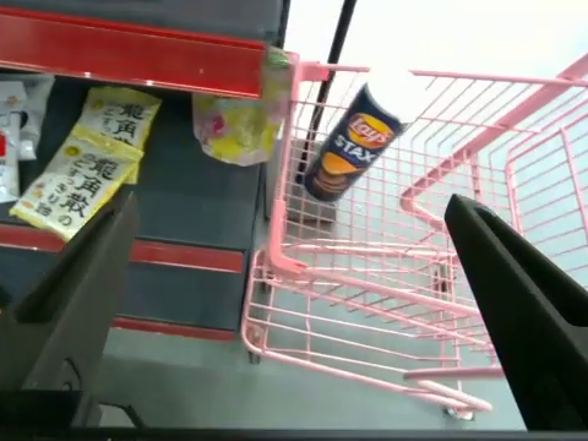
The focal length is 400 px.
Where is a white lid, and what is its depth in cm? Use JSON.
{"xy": [396, 91], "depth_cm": 41.9}
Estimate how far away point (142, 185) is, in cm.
68.5
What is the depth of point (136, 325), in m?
1.013
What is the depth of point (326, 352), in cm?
107.6
